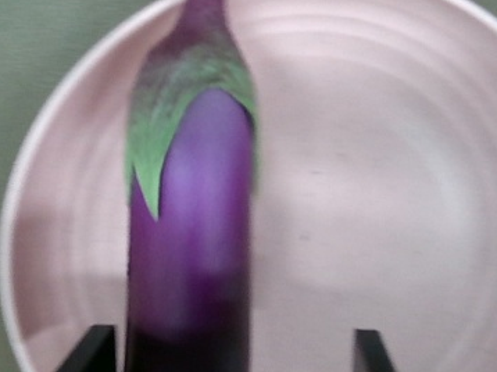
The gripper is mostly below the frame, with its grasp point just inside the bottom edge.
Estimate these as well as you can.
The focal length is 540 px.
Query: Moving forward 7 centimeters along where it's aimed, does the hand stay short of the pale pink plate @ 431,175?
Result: no
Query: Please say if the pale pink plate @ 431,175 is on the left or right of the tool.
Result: Should be right.
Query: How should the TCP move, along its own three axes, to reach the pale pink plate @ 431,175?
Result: You'd move 2.7 inches to the right, 2.2 inches up and 1.2 inches forward.
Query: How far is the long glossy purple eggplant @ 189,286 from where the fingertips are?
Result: Something like 1.8 inches.
